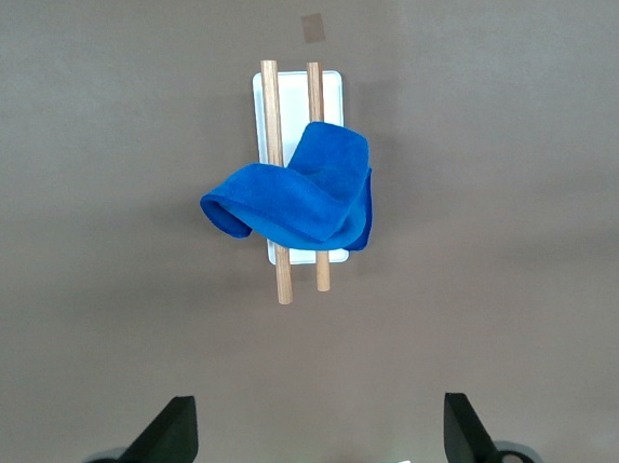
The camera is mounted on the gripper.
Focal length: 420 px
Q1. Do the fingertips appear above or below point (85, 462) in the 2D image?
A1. above

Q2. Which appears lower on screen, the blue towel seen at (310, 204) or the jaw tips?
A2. the jaw tips

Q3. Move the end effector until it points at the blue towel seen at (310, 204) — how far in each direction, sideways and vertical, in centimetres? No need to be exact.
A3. 2 left, 8 up

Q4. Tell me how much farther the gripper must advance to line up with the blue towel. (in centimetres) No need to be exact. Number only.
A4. 21

